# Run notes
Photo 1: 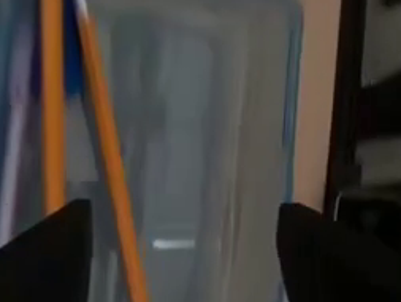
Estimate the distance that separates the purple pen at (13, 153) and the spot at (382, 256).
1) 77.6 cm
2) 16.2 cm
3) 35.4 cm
2
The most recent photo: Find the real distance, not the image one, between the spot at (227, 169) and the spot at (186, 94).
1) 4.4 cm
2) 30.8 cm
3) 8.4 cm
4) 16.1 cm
1
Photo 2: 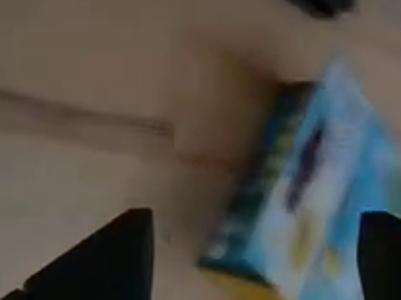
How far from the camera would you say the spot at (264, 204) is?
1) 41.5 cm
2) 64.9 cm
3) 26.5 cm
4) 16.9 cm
4
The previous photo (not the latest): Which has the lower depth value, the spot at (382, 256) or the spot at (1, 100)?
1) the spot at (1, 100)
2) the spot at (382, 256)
2
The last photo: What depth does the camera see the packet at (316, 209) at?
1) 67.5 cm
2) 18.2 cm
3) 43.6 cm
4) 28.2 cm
2
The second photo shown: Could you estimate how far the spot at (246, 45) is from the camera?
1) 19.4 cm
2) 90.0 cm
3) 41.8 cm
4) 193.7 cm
1
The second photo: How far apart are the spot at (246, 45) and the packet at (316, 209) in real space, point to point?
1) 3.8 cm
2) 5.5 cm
2
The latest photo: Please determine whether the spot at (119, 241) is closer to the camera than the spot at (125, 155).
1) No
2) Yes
2
